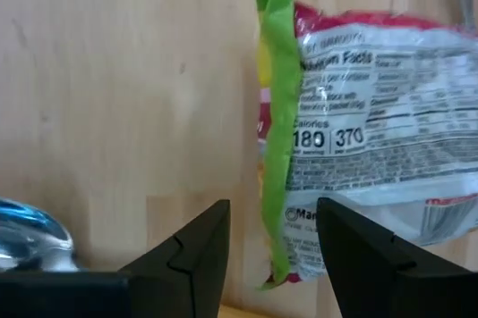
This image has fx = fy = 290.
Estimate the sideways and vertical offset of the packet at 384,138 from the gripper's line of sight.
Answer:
0.037 m to the right; 0.028 m up.
